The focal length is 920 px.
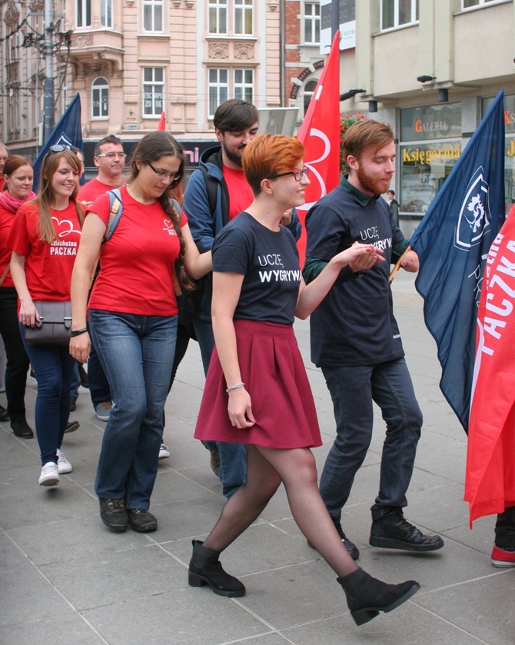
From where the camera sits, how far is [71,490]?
5.20 metres

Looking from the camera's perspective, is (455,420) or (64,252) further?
(455,420)

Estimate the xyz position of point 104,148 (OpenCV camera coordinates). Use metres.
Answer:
(-1.17, -1.33, 7.05)

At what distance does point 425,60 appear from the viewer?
878 inches

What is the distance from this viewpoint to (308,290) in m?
3.74

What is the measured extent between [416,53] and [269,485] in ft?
69.1

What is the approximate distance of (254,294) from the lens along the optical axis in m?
3.58

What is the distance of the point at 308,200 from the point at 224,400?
4.82 metres

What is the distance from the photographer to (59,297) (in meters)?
5.45

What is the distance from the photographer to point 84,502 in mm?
4969

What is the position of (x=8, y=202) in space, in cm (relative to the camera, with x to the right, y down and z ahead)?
(-178, -86, 659)

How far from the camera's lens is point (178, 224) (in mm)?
4594

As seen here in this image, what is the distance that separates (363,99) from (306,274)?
21798 mm

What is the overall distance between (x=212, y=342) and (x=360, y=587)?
1.88m

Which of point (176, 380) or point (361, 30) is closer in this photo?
point (176, 380)

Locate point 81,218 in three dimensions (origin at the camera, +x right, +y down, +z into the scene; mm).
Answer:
(-1058, -622, 5535)

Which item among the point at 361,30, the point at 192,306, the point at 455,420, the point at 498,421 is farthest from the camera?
the point at 361,30

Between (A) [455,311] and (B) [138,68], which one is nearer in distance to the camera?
(A) [455,311]

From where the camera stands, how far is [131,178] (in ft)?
15.0

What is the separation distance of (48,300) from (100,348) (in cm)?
112

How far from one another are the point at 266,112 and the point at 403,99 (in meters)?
14.8

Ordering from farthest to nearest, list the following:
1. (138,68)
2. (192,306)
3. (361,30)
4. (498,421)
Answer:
(138,68), (361,30), (192,306), (498,421)

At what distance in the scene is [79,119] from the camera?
874 centimetres
